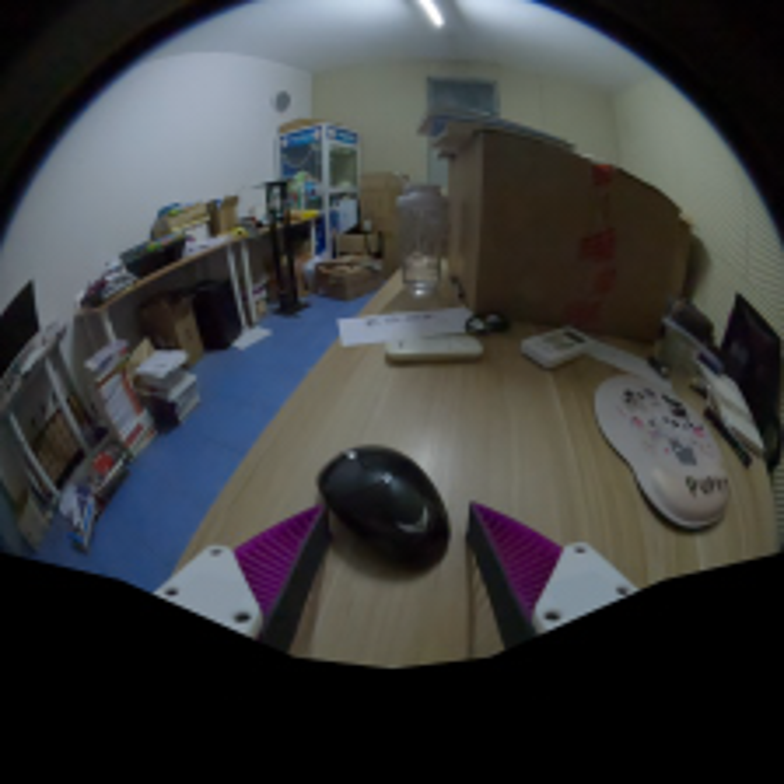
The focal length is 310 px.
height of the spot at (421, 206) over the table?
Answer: 17.7 cm
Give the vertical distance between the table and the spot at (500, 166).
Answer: 25.5 cm
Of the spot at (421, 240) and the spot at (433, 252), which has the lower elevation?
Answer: The spot at (433, 252)
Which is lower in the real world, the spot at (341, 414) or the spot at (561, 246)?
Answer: The spot at (341, 414)
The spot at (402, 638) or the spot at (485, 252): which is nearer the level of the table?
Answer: The spot at (402, 638)
